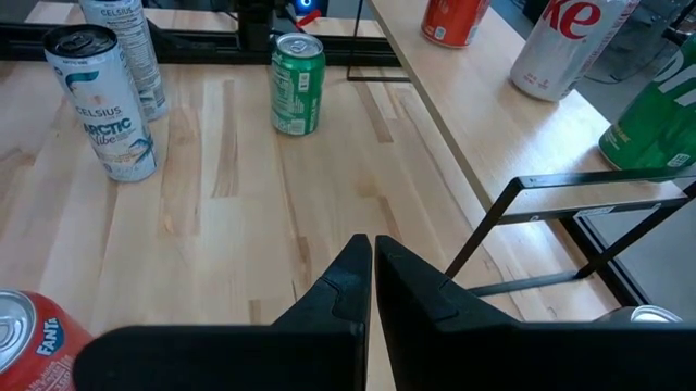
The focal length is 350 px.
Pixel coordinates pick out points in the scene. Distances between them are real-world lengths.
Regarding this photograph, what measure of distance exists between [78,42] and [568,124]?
0.456m

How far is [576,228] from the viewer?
17.66 inches

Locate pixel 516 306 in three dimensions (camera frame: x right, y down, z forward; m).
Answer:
(0.181, 0.122, 0.374)

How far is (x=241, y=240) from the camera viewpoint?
1.229 ft

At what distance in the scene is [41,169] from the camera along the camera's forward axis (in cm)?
39.2

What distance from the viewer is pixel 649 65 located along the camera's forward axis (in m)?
2.883

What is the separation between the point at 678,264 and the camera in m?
1.569

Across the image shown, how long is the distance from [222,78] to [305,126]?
0.614 feet

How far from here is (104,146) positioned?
0.352m

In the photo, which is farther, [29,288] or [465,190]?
[465,190]

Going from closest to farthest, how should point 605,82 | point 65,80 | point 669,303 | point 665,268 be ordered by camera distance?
point 65,80 < point 669,303 < point 665,268 < point 605,82

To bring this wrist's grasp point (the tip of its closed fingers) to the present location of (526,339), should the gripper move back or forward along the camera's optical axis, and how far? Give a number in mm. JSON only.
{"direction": "back", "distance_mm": 74}

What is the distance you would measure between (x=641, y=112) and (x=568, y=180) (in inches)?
4.28

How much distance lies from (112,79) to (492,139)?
0.341 m

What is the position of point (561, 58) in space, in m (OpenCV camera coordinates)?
(0.206, -0.128, 0.334)

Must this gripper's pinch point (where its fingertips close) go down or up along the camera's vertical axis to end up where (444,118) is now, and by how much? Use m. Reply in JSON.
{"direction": "up", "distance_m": 0.086}

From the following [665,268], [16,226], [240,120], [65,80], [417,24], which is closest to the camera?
[65,80]

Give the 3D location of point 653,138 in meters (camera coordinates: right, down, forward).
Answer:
(0.244, -0.043, 0.277)

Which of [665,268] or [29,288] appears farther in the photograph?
[665,268]

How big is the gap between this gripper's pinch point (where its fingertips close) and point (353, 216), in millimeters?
309

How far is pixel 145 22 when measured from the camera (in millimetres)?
393

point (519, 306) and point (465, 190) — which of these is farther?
point (465, 190)

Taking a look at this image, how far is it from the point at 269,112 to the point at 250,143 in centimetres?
7.3

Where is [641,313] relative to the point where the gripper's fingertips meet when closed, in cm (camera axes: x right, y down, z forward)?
(20.1, 6.9, 14.1)

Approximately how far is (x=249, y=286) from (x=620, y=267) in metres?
0.419

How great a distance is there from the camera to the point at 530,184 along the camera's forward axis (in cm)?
23.3

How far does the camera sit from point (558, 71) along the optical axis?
0.344 m
